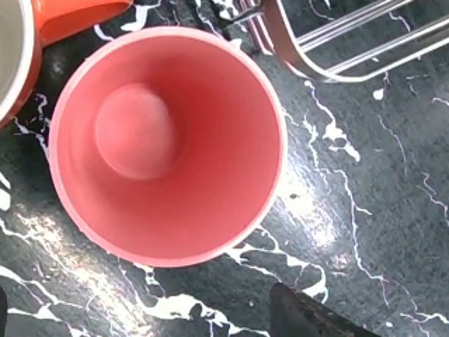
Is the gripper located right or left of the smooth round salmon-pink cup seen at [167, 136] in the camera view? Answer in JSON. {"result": "left"}
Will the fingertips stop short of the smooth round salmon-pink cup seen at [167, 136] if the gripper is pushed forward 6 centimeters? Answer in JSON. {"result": true}
